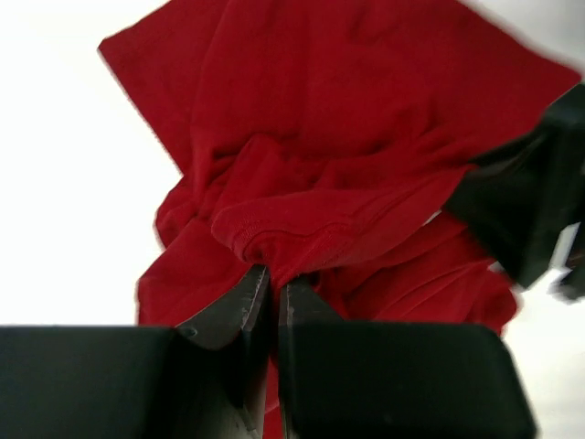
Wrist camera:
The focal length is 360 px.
The surface at (61, 293) nearer to the lens than the surface at (500, 229)? Answer in JSON.
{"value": false}
Quick one: the surface at (363, 44) nearer the lens than the surface at (216, 197)? Answer in JSON.
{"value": false}
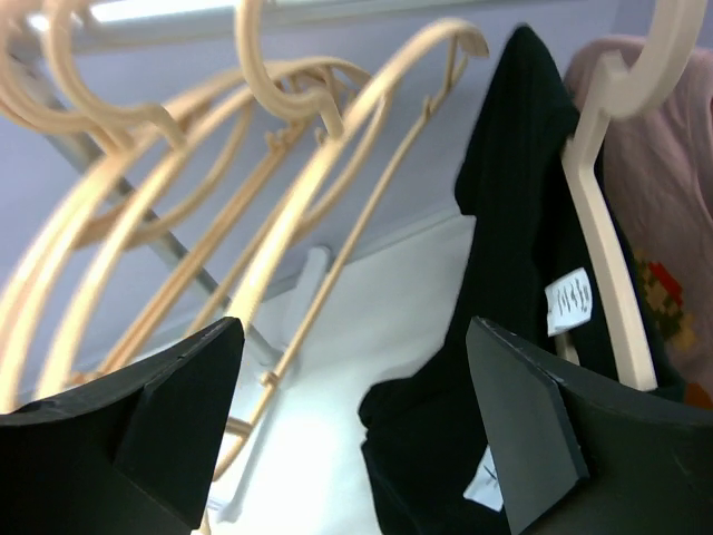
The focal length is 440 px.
The surface at (686, 408) nearer to the lens than the surface at (588, 177)? Answer in JSON.
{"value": true}
Quick one: the surface at (220, 177) nearer the lens than the surface at (497, 363)? Answer in JSON.
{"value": false}
